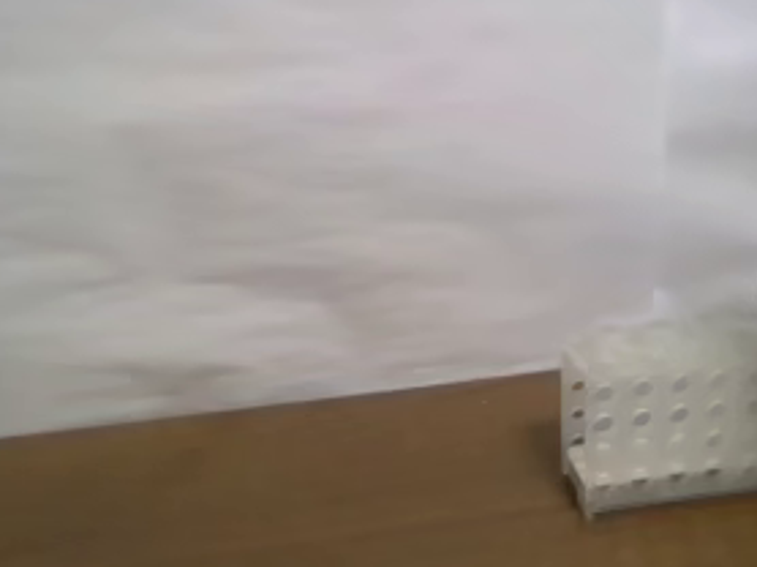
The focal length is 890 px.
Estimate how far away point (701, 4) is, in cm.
61.1
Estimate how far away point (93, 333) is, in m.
0.634
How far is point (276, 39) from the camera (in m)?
0.583
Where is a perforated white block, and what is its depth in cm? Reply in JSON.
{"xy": [728, 404], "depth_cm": 50.9}
